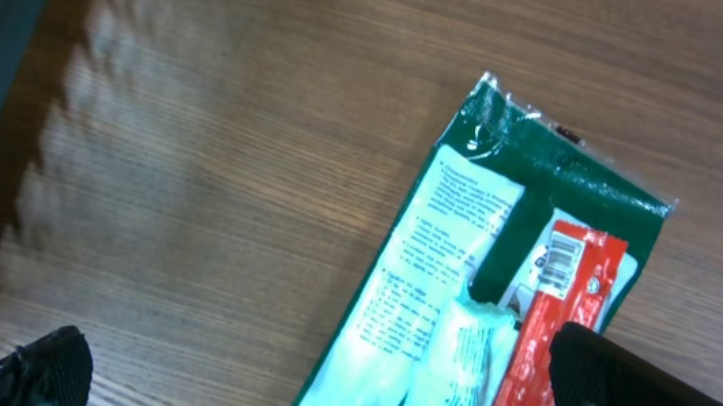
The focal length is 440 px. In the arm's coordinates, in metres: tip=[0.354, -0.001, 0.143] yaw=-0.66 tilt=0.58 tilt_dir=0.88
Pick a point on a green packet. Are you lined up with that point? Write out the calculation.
Green packet: at (512, 177)
Going straight down, the gripper lands at: (315, 289)
Offset right in the image: about 0.109 m
Offset up in the image: about 0.063 m
Image right, in the arm's axes = (cos(yaw), sin(yaw)) = (cos(-0.66), sin(-0.66)) = (0.790, -0.613)
Image up, in the arm's axes = (-sin(yaw), cos(yaw)) = (0.613, 0.790)
Move = offset right * image right + offset up * image up = 0.109 * (0.790, -0.613) + 0.063 * (0.613, 0.790) = (0.125, -0.017) m
New position = tip + move = (0.354, -0.001) + (0.125, -0.017) = (0.479, -0.018) m
Length of the move = sqrt(0.125^2 + (-0.017)^2) = 0.126 m
Lined up (within 0.02 m)? 0.126 >= 0.02, so no
